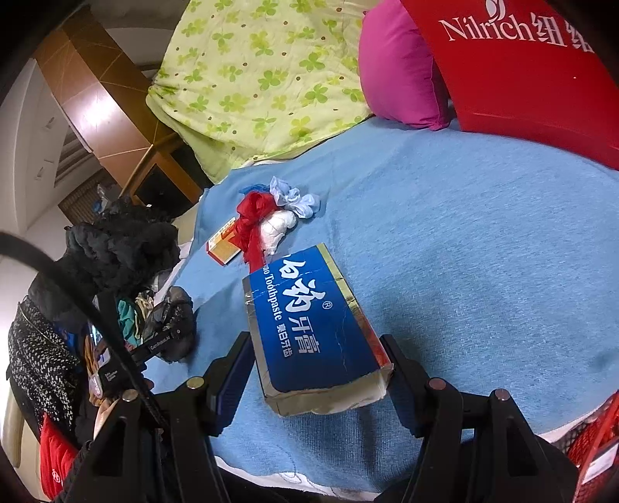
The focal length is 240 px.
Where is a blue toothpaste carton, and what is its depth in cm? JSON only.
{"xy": [321, 358], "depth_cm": 9.2}
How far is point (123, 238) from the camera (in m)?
0.564
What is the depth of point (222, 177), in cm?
108.1
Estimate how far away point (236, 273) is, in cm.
38.5
